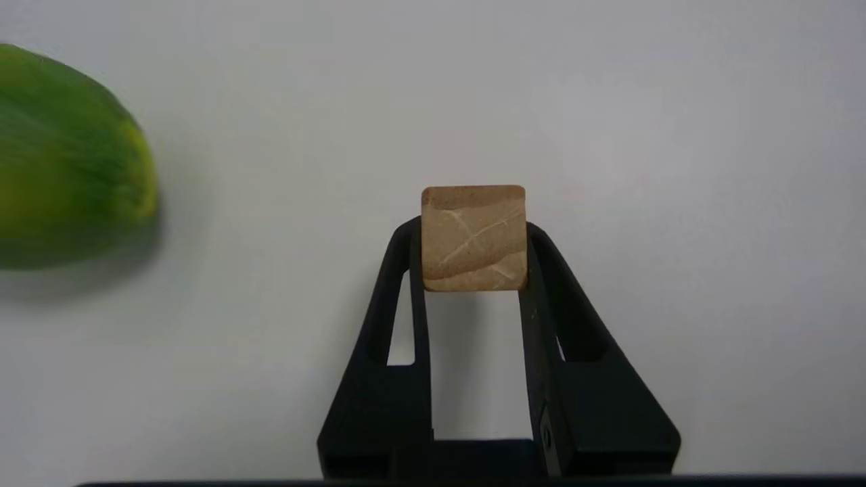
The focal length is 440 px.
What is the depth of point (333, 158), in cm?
17.1
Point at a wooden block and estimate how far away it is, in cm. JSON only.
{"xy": [474, 238], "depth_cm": 10.7}
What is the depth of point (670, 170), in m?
0.164
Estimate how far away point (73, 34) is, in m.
0.183
